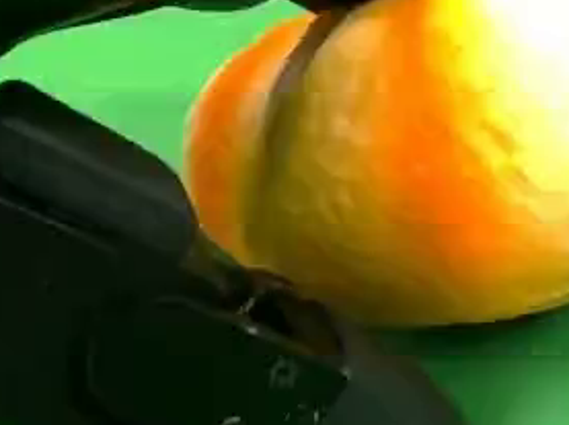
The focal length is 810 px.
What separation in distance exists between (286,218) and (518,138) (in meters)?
0.038

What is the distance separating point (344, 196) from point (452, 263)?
19 mm

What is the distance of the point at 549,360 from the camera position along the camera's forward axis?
0.129 m

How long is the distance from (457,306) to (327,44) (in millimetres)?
45

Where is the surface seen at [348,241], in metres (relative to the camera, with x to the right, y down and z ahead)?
(0.010, 0.004, 0.123)

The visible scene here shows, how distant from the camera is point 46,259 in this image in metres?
0.082

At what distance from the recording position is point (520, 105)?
0.111 meters

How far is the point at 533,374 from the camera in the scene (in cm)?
12.8

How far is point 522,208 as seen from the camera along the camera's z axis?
11.4 centimetres

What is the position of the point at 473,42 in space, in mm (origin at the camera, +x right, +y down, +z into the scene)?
(27, -24, 111)

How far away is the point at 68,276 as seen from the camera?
0.083 metres

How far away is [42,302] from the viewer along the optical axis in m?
0.083

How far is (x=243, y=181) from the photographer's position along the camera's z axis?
13.6 centimetres

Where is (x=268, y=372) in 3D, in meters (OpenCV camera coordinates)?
(-0.002, 0.018, 0.091)

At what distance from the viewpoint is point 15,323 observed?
83mm

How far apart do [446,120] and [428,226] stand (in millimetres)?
16

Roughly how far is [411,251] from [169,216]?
0.043 m
